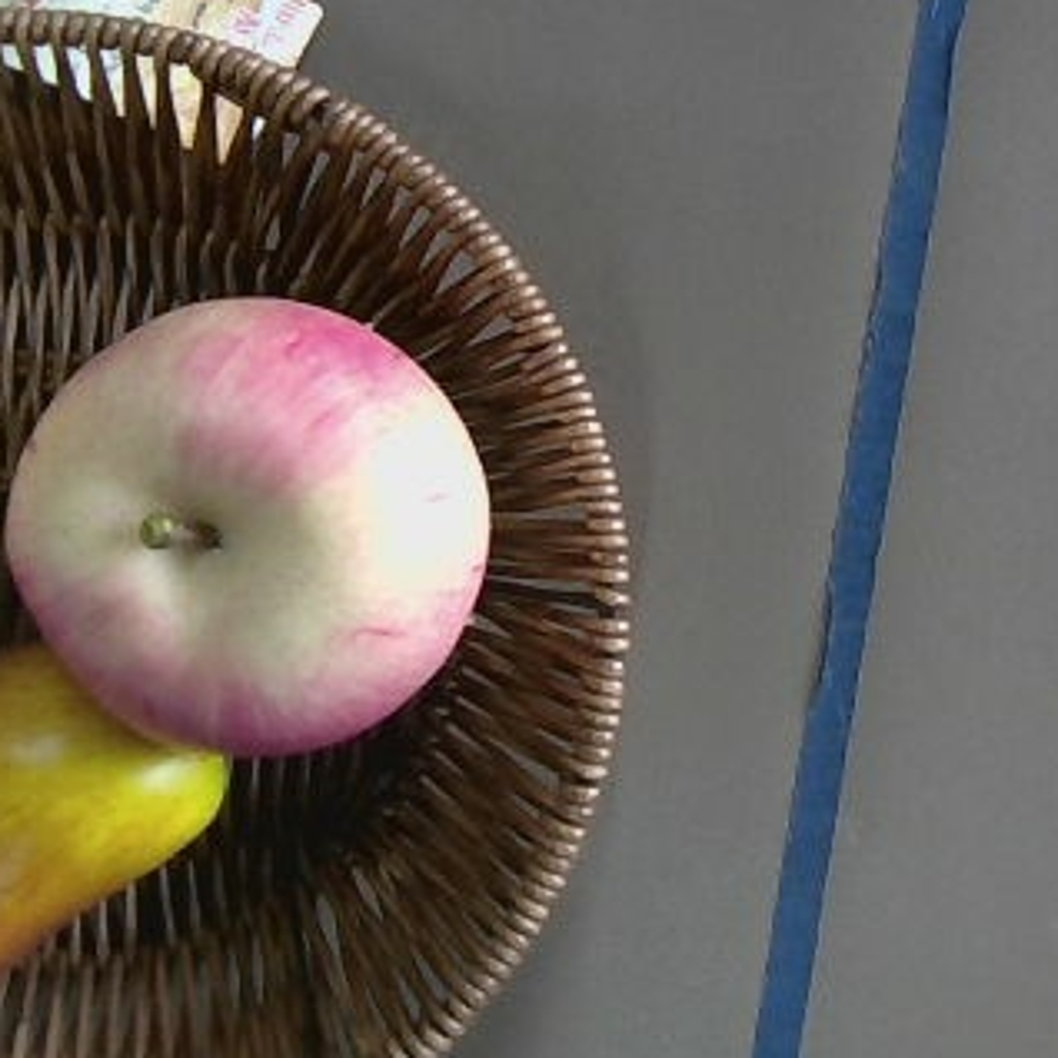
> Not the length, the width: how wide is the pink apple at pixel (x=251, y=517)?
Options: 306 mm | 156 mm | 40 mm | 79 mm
79 mm
